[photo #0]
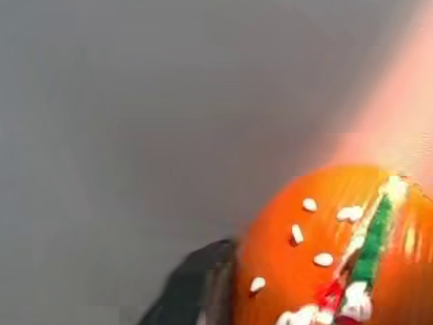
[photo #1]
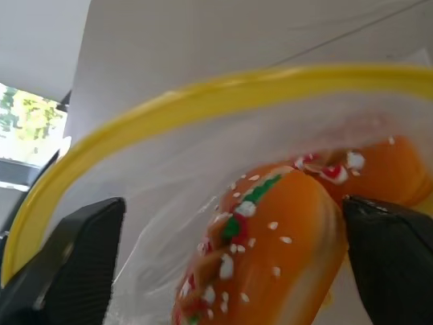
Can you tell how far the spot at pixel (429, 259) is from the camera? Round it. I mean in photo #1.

6 centimeters

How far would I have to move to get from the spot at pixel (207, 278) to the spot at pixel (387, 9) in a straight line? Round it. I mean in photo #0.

7 centimeters

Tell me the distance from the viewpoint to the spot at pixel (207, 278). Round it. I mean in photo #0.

8 centimeters

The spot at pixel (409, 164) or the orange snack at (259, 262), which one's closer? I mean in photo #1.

the orange snack at (259, 262)

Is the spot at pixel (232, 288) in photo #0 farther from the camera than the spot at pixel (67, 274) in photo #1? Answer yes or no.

yes

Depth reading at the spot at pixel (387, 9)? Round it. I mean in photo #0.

11 centimeters

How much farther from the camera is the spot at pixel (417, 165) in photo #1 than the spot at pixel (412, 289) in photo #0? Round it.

3 centimeters

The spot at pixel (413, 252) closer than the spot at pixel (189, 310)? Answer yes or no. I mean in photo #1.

yes

